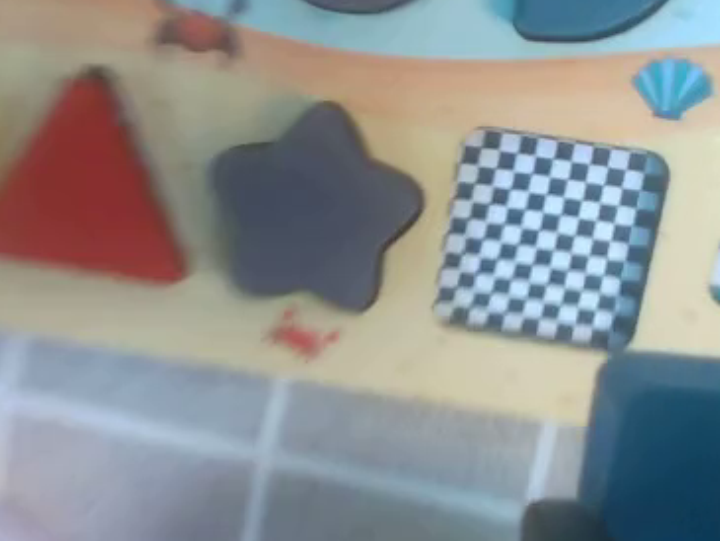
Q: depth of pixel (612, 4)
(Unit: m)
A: Approx. 0.196m.
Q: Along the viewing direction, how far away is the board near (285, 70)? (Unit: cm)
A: Approx. 20.4cm.
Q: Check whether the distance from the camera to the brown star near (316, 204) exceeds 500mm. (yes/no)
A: No.
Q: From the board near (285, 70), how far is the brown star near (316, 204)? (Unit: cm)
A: Approx. 2.3cm.
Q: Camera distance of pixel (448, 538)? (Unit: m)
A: Approx. 0.216m.
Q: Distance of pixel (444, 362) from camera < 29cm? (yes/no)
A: Yes.
